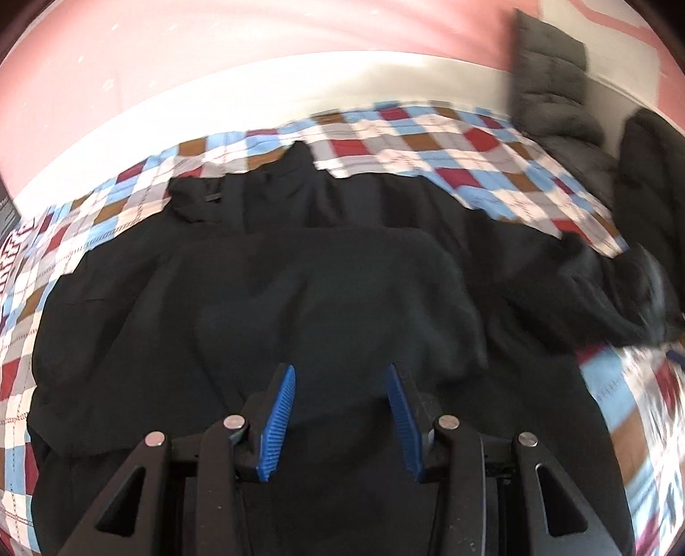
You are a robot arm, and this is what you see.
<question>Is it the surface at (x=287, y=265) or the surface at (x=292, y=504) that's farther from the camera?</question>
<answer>It would be the surface at (x=287, y=265).</answer>
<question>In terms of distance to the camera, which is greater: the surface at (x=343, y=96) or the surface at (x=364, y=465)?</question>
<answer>The surface at (x=343, y=96) is further away.</answer>
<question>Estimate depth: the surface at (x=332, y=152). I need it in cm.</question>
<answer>About 44.7 centimetres.</answer>
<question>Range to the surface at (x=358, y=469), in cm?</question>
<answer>That's 12.4 centimetres.</answer>
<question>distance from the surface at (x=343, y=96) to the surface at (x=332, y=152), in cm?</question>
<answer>Best guess: 22.7 centimetres.</answer>
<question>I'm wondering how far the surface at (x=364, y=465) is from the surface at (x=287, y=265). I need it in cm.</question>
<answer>Looks like 12.9 centimetres.</answer>
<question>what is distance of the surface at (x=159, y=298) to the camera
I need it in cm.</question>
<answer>The surface at (x=159, y=298) sits about 15.0 centimetres away.</answer>
